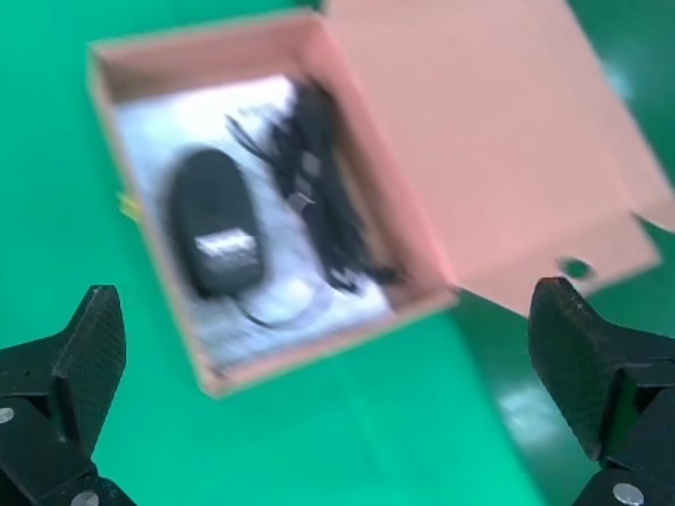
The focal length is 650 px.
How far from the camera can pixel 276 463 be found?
0.421 metres

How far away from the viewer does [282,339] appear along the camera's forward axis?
1.479 feet

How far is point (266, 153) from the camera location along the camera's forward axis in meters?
0.495

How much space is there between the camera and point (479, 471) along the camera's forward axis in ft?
1.567

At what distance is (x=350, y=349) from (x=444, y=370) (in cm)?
7.7

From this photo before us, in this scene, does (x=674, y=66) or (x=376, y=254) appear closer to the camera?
(x=376, y=254)

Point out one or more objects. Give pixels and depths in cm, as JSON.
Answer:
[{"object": "mouse", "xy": [215, 221], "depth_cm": 43.0}]

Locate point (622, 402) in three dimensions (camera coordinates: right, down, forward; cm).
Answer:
(4.9, 2.6, 11.5)

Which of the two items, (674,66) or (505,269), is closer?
(505,269)

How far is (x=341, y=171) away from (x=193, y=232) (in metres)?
0.142

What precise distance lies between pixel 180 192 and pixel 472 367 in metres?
0.258

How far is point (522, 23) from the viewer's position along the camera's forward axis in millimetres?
565

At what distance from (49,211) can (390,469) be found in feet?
0.961

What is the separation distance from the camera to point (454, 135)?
0.494 metres

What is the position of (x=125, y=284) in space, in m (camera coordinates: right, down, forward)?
(-0.143, 0.021, 0.425)

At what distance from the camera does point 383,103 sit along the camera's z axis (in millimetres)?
481

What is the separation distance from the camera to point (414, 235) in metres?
0.475
